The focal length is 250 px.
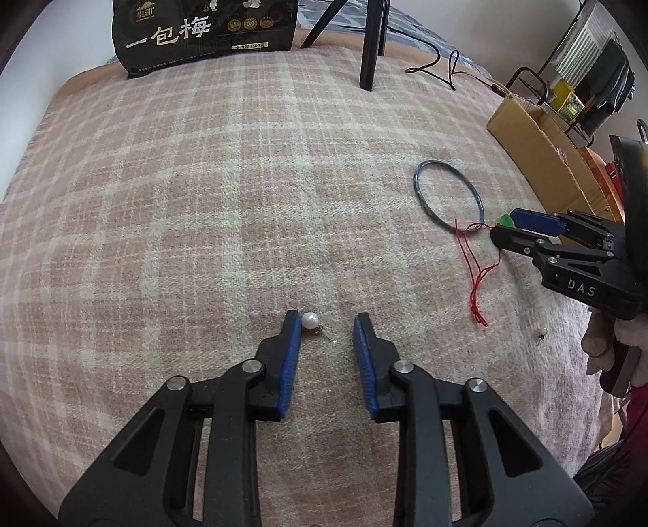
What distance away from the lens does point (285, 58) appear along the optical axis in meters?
0.226

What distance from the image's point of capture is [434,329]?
0.430 ft

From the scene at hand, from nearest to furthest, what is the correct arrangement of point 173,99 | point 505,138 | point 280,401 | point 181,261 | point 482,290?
point 280,401 → point 181,261 → point 482,290 → point 173,99 → point 505,138

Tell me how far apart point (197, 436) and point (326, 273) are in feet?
0.329

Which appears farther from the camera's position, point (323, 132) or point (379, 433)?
point (323, 132)

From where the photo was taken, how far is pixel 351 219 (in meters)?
0.150

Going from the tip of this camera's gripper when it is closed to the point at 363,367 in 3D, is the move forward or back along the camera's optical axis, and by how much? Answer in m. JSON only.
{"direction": "back", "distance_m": 0.044}

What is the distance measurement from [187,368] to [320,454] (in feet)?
0.257

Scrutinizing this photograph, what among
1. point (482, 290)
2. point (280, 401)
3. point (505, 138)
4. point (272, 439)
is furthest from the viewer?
point (505, 138)

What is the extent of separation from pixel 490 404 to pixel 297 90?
0.259 meters

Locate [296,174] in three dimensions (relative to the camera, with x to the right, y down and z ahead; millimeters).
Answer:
(-19, -53, 156)

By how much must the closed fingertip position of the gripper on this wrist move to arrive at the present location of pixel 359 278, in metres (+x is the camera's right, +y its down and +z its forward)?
(0.019, -0.023, 0.005)

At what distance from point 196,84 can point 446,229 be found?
26.8 centimetres

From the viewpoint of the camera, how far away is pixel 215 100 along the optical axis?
176mm

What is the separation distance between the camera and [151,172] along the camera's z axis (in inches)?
5.37

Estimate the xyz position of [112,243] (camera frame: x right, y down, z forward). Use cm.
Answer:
(-13.2, -0.8, 11.3)

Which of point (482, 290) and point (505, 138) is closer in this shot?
point (482, 290)

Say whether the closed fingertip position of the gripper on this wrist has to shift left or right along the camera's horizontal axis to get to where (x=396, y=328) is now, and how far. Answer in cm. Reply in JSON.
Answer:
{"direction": "right", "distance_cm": 3.9}

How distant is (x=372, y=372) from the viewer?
0.077 meters

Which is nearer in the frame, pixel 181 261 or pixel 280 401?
pixel 280 401

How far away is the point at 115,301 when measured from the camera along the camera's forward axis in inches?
3.98

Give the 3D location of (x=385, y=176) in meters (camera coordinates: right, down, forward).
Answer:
(0.042, -0.056, 0.168)

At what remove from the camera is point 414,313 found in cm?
13.3

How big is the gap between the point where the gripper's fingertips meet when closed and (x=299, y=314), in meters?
0.020

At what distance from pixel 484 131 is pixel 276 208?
0.936 ft

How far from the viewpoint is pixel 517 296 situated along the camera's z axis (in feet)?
0.499
